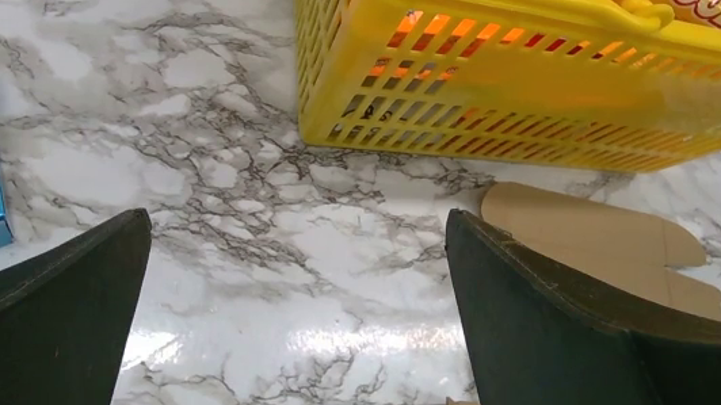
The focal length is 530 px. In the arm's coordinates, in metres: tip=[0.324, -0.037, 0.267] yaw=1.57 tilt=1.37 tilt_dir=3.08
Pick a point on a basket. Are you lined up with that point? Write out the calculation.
Basket: pixel (521, 68)
Going straight down, the gripper lands at: (201, 348)
Gap right in the picture ≈ 0.160 m
Gap up in the picture ≈ 0.145 m
Picture right, in the arm's axes = (cos(yaw), sin(yaw)) = (cos(1.57), sin(1.57)) = (0.001, 1.000)
Picture up, in the arm's axes = (-sin(yaw), cos(yaw)) = (-1.000, 0.001)
Move = gap right × picture right + gap up × picture up = 0.160 × (0.001, 1.000) + 0.145 × (-1.000, 0.001) = (-0.145, 0.160) m
Target = tip + move = (0.324, -0.037) + (-0.145, 0.160) = (0.179, 0.123) m
Length of the move = √((-0.145)² + 0.160²) = 0.216 m
Lined up (within 0.02 m)? 0.216 ≥ 0.02, so no
